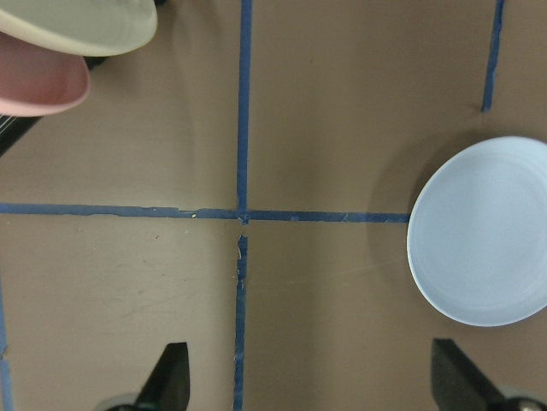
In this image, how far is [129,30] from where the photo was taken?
272 mm

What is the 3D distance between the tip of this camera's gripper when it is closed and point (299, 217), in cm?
25.2

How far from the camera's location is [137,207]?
389mm

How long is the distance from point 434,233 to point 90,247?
0.353m

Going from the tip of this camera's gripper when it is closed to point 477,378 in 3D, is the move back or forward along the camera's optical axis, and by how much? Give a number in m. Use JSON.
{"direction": "back", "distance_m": 0.043}

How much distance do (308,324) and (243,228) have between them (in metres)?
0.129

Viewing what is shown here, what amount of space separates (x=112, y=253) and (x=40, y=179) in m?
0.096

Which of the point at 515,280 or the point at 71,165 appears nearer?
the point at 71,165

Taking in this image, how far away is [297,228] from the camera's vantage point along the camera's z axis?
409mm

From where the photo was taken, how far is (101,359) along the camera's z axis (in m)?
0.415

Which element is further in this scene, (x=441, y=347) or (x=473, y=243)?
(x=473, y=243)

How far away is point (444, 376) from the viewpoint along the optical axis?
0.135 meters

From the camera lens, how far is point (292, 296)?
423 millimetres

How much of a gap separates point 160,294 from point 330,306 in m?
0.180

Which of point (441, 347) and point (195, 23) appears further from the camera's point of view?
point (195, 23)

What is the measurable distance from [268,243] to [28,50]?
0.848ft

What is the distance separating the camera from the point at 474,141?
41.1 cm

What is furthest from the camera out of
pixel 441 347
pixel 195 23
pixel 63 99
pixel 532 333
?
pixel 532 333

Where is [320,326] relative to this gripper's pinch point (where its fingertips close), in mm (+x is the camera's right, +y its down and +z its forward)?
(36, 73, 272)

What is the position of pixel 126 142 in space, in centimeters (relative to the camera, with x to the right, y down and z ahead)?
(-14.1, -6.1, 37.7)

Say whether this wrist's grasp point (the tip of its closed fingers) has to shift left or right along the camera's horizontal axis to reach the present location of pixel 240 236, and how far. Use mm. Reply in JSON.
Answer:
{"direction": "left", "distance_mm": 48}

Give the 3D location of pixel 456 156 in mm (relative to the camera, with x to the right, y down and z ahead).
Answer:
(178, -50, 390)

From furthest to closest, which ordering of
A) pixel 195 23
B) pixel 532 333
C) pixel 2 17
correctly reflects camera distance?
pixel 532 333 > pixel 195 23 > pixel 2 17

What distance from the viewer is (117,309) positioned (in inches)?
16.01

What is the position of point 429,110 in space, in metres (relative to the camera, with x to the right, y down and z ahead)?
(0.155, -0.097, 0.399)

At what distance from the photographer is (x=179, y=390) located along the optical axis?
0.134 m

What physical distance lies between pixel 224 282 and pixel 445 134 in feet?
0.899
